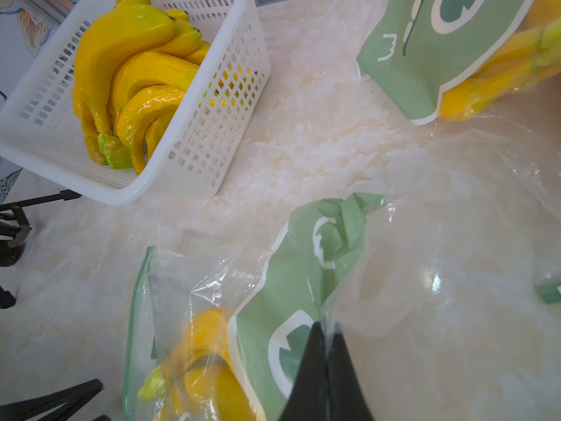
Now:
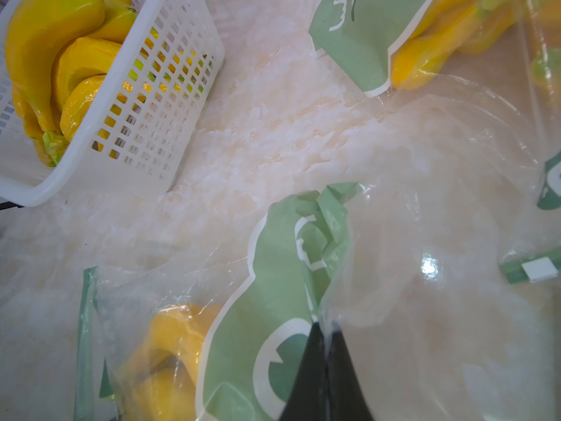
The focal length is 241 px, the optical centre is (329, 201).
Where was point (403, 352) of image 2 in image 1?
[444, 360]
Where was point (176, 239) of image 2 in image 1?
[222, 241]
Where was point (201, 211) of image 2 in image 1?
[247, 216]
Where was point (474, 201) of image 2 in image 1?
[512, 227]
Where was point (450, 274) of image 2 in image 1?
[484, 290]
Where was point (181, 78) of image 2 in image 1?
[236, 94]
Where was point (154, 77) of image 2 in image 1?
[217, 93]
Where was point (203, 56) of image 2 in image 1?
[254, 73]
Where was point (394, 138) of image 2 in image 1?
[435, 163]
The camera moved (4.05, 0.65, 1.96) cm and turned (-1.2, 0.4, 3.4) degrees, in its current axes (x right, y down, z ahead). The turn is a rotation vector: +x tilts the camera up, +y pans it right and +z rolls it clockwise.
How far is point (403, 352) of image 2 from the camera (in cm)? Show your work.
Same point in image 1: (444, 360)
Lens distortion: small, but non-square pixels can throw off triangulation
Depth ≈ 16.2 cm
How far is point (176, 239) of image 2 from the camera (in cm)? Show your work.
Same point in image 1: (222, 241)
Lens distortion: small
With the camera's turn undone = (222, 241) rotated by (1.2, -0.4, -3.4) degrees = (223, 242)
Shift in x = 223 - 176 = 47 px
Pixels from centre = 223 - 329 = -106 px
Depth = (focal length × move right - pixels from centre × move ahead) / shift = (241 × 4.05 - (-106) × 1.96) / 47 = (976.05 - (-207.76)) / 47 = 1183.81 / 47 = 25.2 cm
